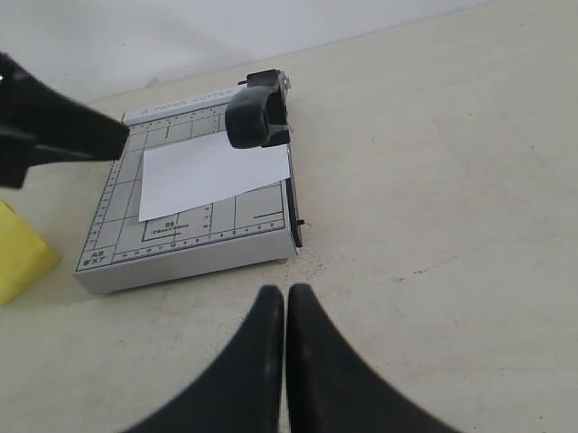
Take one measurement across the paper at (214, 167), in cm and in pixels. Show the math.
Physical size ≈ 13.8 cm
Edges: (142, 186), (287, 150)
Size in pixels = √((287 - 142)² + (186 - 150)²) = 149 px
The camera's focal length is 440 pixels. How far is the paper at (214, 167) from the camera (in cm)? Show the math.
Distance = focal length × physical size / size in pixels = 440 × 13.8 / 149 = 40.8 cm
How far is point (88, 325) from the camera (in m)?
0.361
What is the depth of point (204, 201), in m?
0.376
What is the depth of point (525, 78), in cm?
45.0
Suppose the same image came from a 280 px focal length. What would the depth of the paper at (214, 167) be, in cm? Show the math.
Distance = focal length × physical size / size in pixels = 280 × 13.8 / 149 = 25.9 cm
